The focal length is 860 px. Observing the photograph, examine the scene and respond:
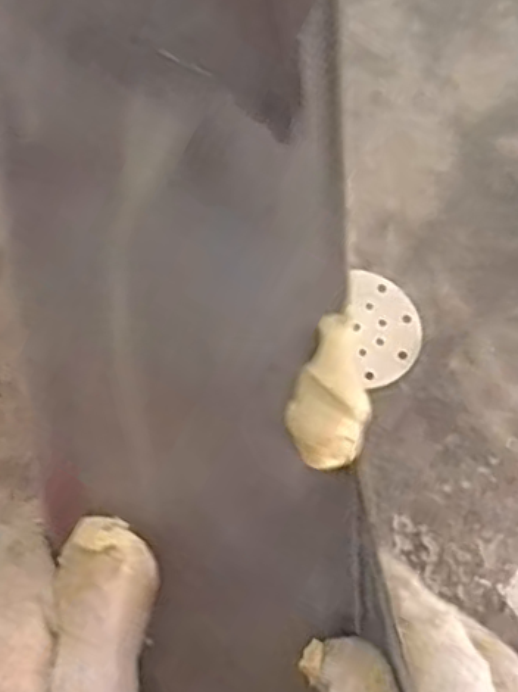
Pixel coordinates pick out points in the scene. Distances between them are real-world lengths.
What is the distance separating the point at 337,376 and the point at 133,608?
9.4 centimetres

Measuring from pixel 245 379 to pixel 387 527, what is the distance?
65.8 cm

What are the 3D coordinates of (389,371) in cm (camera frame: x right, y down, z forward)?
(13.8, 2.9, 93.4)

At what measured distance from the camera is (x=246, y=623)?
0.279 metres

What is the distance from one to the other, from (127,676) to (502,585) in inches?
26.57

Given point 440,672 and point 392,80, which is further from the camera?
point 392,80

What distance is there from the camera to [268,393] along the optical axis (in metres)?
0.254

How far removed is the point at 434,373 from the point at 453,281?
11.5 cm

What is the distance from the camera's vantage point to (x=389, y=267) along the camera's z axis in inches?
38.34

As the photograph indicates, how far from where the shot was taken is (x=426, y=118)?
1.040 metres

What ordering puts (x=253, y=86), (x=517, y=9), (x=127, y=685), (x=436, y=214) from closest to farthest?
(x=253, y=86)
(x=127, y=685)
(x=436, y=214)
(x=517, y=9)

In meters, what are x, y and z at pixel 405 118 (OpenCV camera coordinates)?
(0.167, -0.261, 1.031)

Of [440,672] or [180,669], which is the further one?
[180,669]

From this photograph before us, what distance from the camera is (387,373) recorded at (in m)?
0.933

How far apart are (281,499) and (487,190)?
841 mm

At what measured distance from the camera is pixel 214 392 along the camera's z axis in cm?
25.6

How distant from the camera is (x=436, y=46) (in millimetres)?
1092

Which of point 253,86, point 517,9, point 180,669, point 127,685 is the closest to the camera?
point 253,86

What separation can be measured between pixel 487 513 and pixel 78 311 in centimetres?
71.4

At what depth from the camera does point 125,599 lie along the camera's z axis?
25.2 centimetres

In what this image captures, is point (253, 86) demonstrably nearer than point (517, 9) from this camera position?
Yes

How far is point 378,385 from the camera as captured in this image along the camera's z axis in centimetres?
92.7

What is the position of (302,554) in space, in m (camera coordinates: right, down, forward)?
(0.013, 0.066, 0.270)
